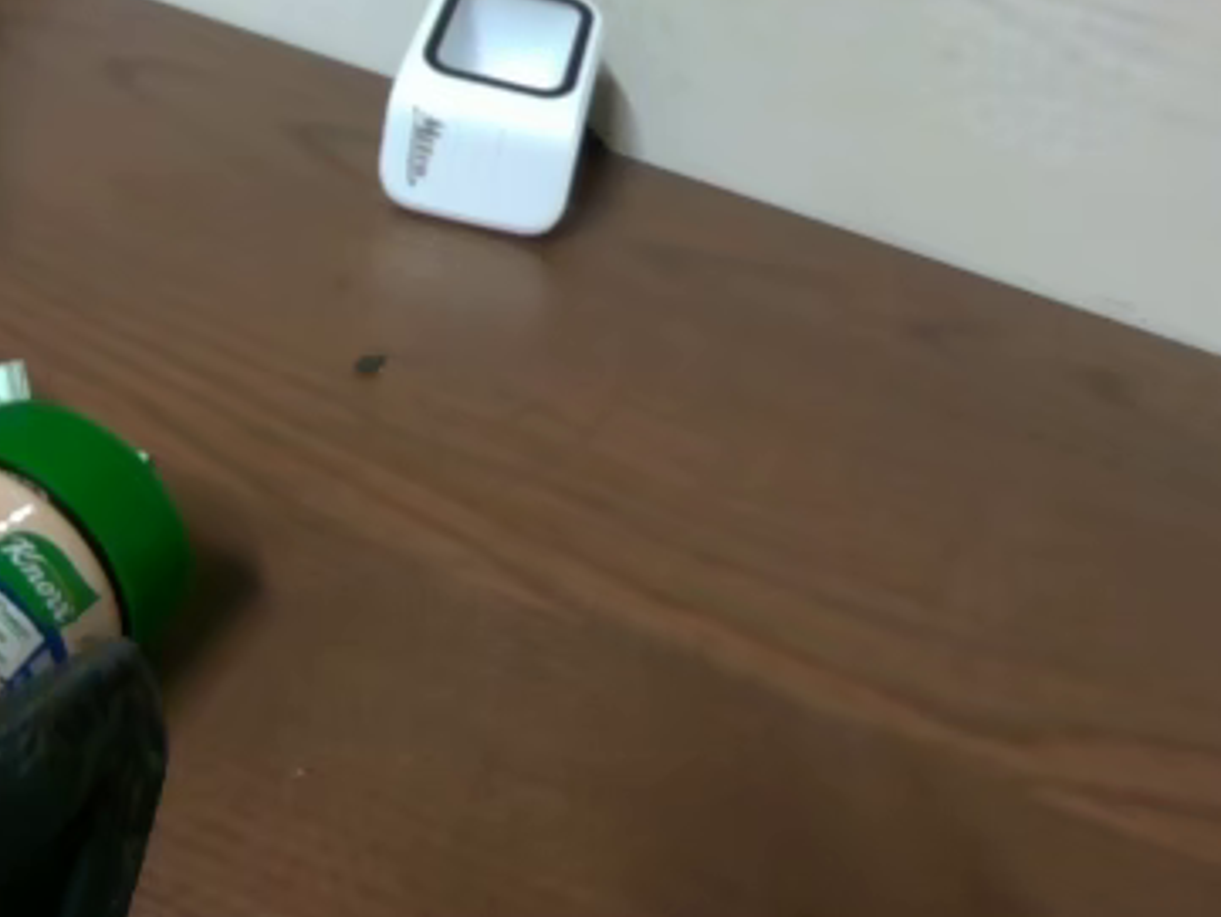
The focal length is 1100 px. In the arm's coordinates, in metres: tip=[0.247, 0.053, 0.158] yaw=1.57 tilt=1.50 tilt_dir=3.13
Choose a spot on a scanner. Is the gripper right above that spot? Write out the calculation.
Scanner: at (495, 103)
Spot straight below the gripper: below the picture
Error right in the picture: about -0.073 m
Error up in the picture: about 0.395 m
Picture right, in the arm's axes = (cos(yaw), sin(yaw)) = (cos(1.57), sin(1.57)) = (0.001, 1.000)
Picture up, in the arm's axes = (-sin(yaw), cos(yaw)) = (-1.000, 0.001)
Move = error right * picture right + error up * picture up = -0.073 * (0.001, 1.000) + 0.395 * (-1.000, 0.001) = (-0.395, -0.073) m
New position = tip + move = (0.247, 0.053) + (-0.395, -0.073) = (-0.148, -0.020) m
Distance to move = sqrt((-0.395)^2 + (-0.073)^2) = 0.402 m
Lined up (within 0.02 m)? 0.402 >= 0.02, so no
